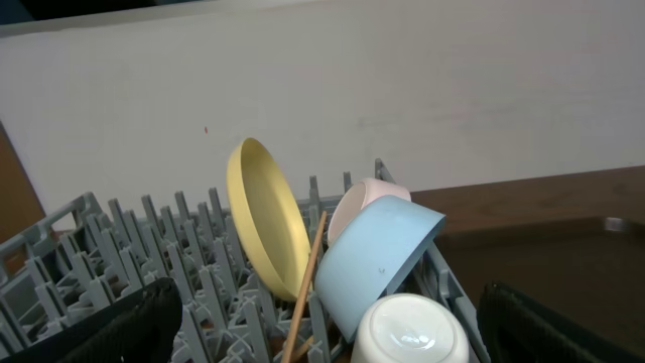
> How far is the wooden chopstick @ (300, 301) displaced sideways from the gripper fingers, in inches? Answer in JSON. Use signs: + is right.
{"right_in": -0.8}
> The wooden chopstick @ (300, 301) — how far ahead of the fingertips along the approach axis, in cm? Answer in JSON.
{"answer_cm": 14.3}
